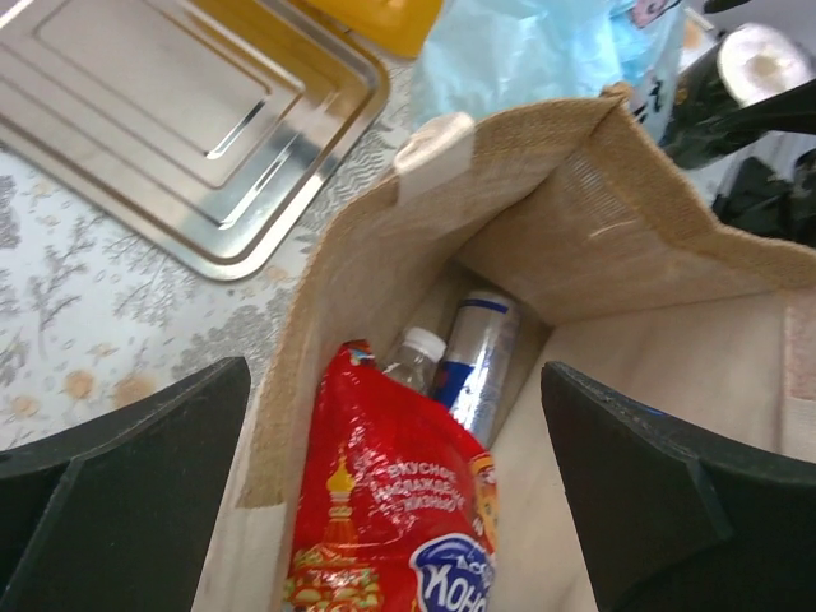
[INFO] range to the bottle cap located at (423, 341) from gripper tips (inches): 9
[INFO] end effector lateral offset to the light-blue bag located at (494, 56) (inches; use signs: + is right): 2
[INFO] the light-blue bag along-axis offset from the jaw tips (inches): 7
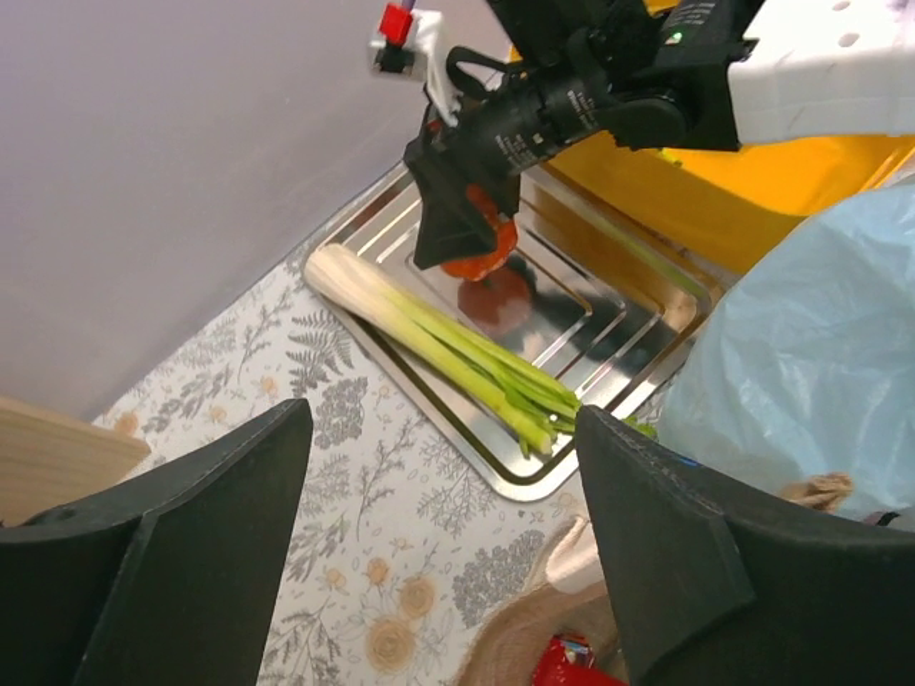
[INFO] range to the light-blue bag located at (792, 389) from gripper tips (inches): 7
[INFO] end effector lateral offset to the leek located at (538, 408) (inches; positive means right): 3
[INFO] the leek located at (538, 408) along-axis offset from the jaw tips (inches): 7
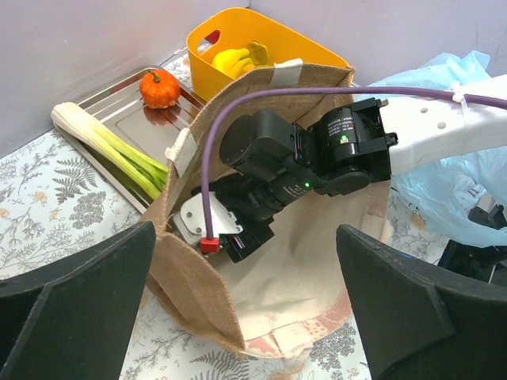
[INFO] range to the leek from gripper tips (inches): 17
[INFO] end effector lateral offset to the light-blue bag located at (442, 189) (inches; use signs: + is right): 11
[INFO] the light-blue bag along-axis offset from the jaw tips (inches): 8
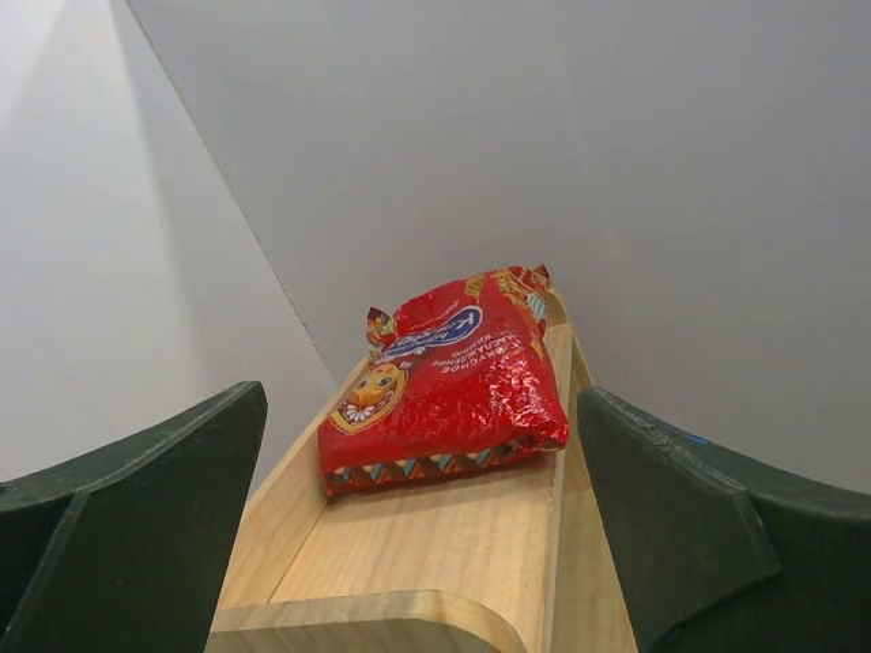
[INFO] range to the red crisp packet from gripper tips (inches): 9
